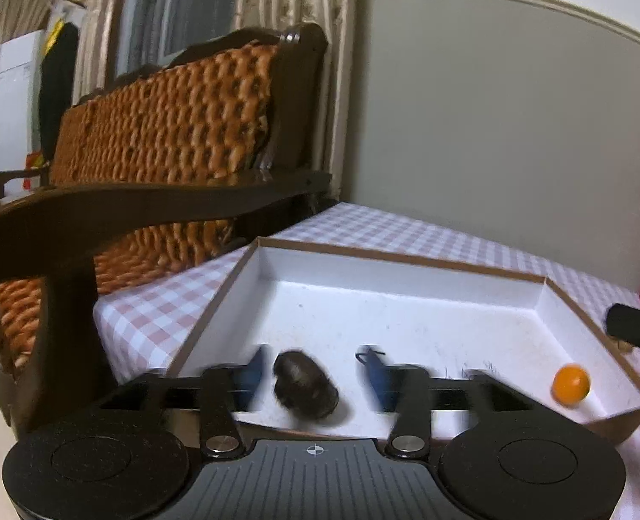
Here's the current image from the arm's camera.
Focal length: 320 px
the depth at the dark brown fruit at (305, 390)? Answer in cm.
14.2
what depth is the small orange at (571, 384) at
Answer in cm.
17.1
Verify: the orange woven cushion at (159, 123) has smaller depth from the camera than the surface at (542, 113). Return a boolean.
False
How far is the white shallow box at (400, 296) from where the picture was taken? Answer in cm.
30.9
